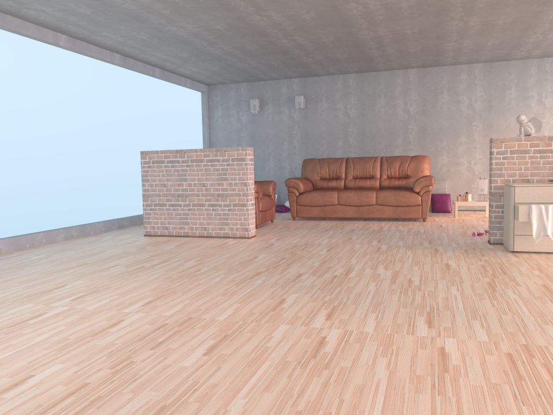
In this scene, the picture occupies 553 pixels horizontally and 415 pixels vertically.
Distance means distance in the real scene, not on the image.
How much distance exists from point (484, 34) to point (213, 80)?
4.76 metres

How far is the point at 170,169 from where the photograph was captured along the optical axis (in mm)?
5787

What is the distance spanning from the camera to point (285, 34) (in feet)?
19.7

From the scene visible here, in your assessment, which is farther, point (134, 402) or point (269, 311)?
point (269, 311)

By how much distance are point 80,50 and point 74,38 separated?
0.50 feet

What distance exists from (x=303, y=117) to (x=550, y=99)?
13.4 feet

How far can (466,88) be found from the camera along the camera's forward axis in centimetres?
807

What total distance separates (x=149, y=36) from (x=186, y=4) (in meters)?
1.30

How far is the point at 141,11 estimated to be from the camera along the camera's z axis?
16.4 ft

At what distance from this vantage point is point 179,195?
578 centimetres

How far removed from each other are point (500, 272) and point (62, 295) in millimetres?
3099

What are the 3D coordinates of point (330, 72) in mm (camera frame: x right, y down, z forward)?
(955, -2379, 8423)

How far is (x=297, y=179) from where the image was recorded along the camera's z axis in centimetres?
734

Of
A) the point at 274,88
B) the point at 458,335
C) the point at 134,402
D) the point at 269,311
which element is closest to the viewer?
the point at 134,402

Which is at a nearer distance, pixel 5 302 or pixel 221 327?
pixel 221 327

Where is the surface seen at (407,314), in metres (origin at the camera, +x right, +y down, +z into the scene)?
(0.71, 0.58, 2.60)

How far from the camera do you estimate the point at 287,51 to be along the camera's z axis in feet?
22.4

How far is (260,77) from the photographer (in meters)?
8.72

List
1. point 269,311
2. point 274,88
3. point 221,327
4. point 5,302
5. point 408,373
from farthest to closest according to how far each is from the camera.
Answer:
1. point 274,88
2. point 5,302
3. point 269,311
4. point 221,327
5. point 408,373

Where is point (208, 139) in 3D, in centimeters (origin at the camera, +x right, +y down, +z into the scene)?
(-136, -135, 954)

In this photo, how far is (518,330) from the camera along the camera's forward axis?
2.31m

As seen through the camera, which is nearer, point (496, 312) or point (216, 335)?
point (216, 335)

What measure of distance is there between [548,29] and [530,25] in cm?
38
